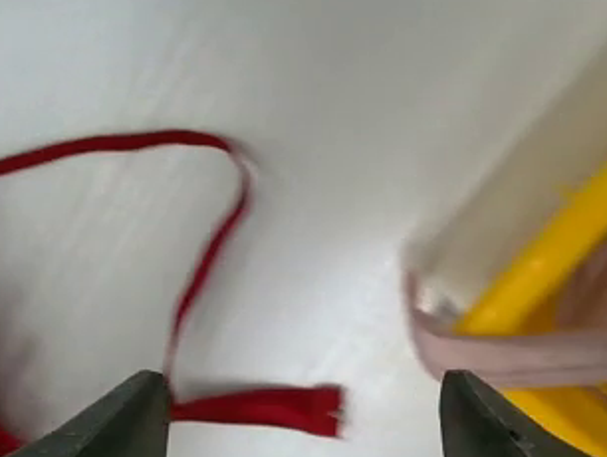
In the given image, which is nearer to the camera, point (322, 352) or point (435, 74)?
point (435, 74)

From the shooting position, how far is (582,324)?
0.858ft

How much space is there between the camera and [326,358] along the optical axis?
1.011 feet

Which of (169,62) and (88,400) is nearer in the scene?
(169,62)

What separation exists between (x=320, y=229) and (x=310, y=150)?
3.0 centimetres

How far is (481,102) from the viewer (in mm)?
281

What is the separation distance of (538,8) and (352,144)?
0.262 feet

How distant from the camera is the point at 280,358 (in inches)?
12.22

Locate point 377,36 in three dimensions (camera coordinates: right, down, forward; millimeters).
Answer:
(27, -68, 280)

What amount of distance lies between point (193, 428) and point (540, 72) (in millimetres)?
195

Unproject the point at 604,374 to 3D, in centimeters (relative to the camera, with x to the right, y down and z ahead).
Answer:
(9.2, 4.5, 23.4)

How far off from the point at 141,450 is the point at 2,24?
21.9 cm

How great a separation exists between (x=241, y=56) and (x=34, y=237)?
0.357ft

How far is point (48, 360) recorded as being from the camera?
321mm

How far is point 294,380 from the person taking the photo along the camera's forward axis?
0.31 meters

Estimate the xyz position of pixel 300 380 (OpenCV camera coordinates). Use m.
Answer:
(-0.001, 0.062, 0.312)

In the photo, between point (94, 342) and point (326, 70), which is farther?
point (94, 342)

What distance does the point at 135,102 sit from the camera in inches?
11.59

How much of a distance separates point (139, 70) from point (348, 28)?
7.8 centimetres

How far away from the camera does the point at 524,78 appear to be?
0.28 meters

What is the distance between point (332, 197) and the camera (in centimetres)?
29.4
